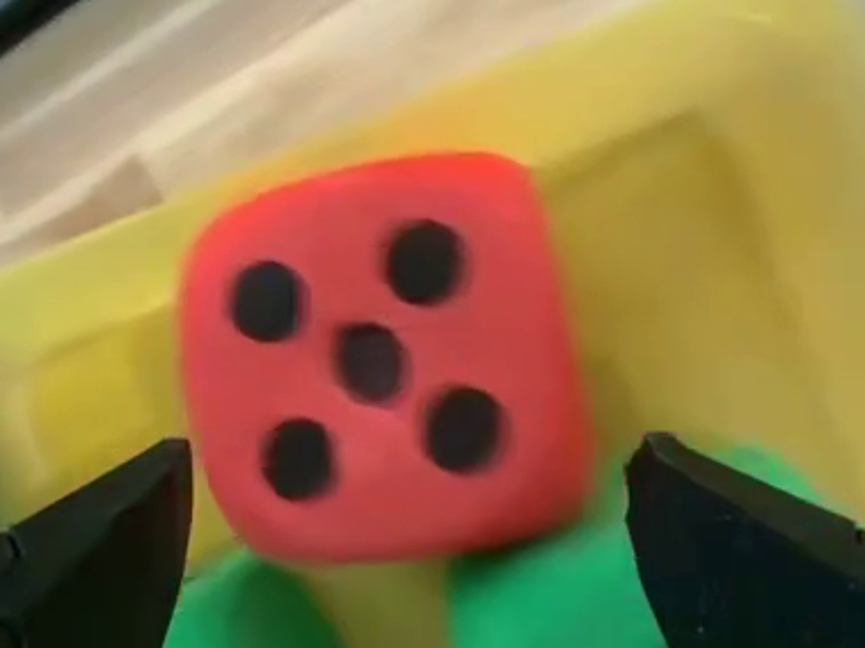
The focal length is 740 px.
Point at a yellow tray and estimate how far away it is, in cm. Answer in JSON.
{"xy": [742, 218], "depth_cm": 20.4}
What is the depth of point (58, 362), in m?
0.247
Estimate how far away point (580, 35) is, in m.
0.214
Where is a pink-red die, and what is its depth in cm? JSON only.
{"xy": [376, 353], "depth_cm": 14.9}
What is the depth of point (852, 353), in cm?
19.8
